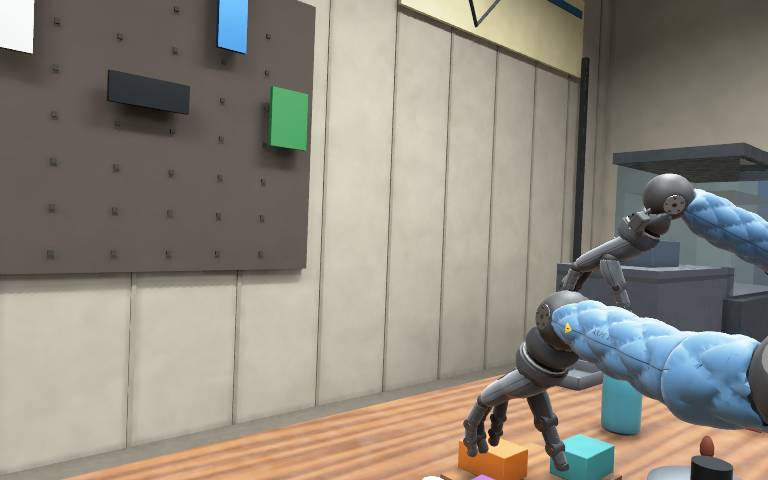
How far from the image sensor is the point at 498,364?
513.6 cm

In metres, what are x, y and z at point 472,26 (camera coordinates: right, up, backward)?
(0.740, 1.785, -4.619)

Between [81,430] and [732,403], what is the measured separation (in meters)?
3.12

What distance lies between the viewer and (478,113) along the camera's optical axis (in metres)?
4.81

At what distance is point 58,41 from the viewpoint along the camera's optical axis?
2.63 metres

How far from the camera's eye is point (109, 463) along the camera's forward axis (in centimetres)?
276.3

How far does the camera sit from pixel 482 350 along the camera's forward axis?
4.97 metres

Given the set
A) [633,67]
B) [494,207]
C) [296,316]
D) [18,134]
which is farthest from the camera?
[633,67]

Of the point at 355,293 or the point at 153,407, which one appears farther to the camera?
the point at 355,293

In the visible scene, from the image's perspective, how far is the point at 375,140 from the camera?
4041 millimetres

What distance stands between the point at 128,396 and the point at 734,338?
3.10 meters

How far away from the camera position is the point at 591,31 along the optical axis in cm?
602.4

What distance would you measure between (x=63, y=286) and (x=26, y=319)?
0.21 meters

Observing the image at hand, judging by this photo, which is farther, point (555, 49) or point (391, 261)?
point (555, 49)

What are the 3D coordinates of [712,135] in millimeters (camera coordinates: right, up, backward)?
(3268, 1039, -5495)

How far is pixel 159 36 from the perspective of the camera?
2939mm

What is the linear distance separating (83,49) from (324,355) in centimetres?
231.0

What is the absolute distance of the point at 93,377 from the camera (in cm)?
284.3

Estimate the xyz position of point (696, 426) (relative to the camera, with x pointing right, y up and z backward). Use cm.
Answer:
(74.2, -44.3, -131.2)

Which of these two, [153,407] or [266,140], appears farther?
[266,140]

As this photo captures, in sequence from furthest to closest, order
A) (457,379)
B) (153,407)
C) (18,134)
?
1. (457,379)
2. (153,407)
3. (18,134)

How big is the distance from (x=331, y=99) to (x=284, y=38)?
51.3 cm

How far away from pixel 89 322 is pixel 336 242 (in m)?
1.61
